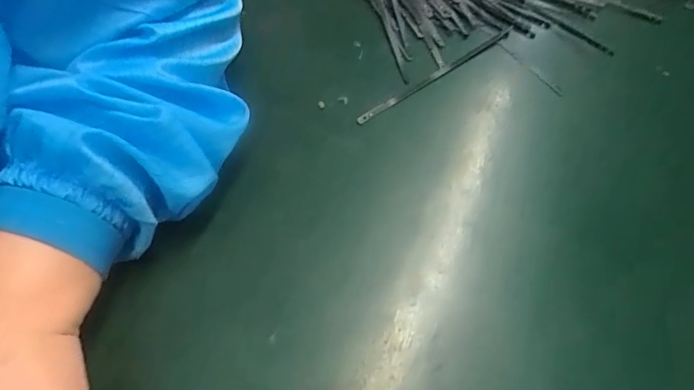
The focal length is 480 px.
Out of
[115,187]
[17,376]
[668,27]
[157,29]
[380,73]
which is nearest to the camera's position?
[17,376]

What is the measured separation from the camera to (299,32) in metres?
0.330

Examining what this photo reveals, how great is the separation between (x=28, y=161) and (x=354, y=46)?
0.203m

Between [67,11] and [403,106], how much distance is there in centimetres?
18.4

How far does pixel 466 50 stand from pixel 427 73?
3.2cm

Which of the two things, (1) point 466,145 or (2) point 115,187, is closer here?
(2) point 115,187

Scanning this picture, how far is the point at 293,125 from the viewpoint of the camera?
11.43 inches

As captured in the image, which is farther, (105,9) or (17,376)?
(105,9)

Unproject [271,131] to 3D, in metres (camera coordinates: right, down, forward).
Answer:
(-0.045, -0.038, 0.286)

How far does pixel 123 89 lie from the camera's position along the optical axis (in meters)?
0.210

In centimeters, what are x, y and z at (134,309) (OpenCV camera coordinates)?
(-12.1, 6.5, 27.3)

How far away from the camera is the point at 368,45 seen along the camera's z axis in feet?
1.060

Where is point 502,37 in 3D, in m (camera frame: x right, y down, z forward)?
(0.105, -0.107, 0.324)

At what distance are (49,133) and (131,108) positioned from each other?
0.033 meters

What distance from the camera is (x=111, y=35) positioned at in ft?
0.716

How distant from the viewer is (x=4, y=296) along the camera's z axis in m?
0.179

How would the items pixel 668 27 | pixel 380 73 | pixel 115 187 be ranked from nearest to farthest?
pixel 115 187 → pixel 380 73 → pixel 668 27

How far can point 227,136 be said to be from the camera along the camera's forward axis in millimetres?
236

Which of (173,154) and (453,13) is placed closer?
(173,154)

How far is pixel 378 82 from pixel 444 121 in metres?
0.052

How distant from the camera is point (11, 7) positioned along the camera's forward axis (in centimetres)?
19.1

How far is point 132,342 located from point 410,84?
229 mm

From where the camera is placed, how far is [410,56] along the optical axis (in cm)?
32.2
